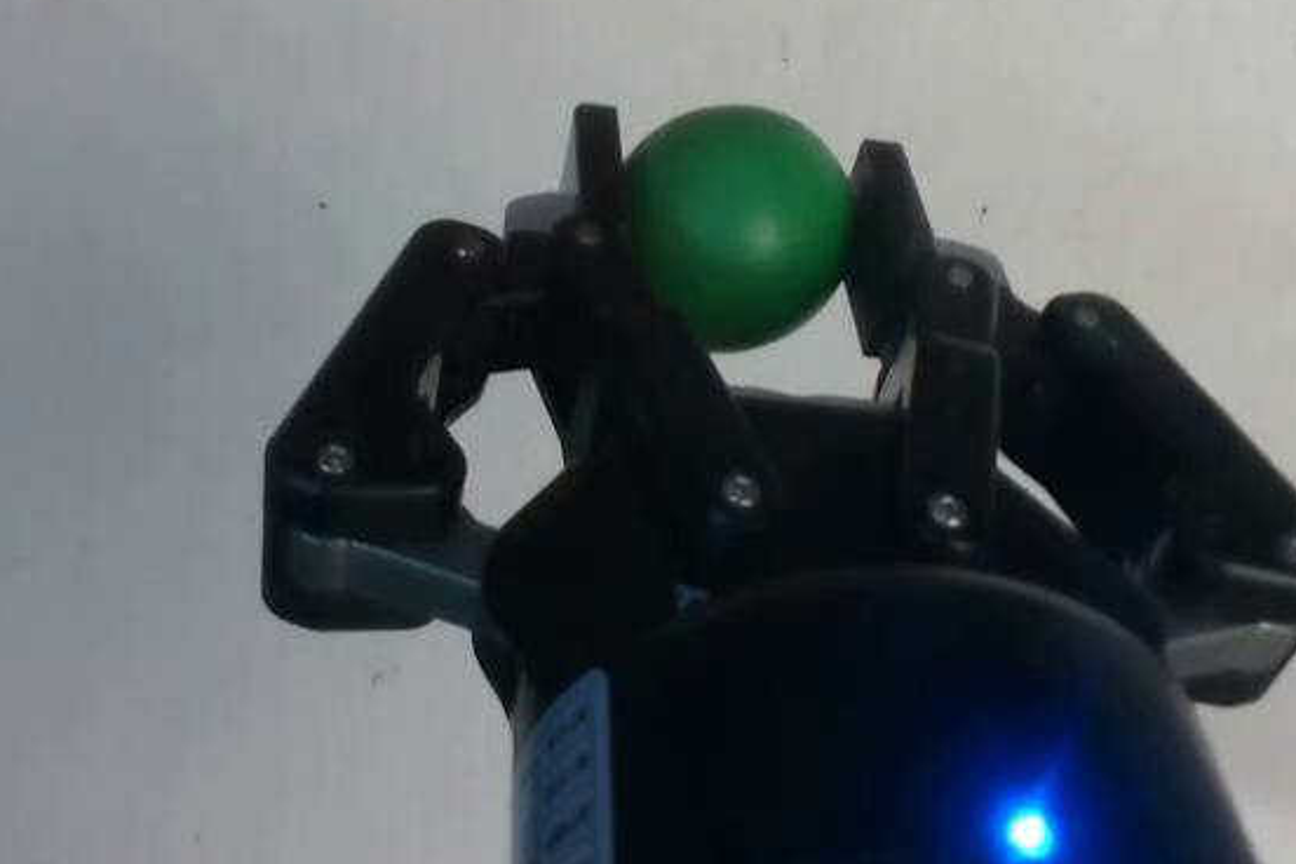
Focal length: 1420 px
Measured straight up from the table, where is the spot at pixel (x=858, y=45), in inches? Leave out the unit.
0.0
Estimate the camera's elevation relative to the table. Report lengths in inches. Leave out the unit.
18.6
